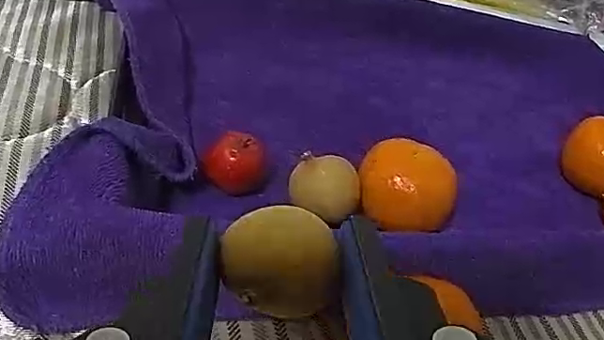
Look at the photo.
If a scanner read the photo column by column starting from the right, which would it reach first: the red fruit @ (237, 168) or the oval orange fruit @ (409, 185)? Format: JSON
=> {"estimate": "the oval orange fruit"}
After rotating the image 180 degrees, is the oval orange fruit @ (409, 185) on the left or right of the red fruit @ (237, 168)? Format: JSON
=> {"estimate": "left"}
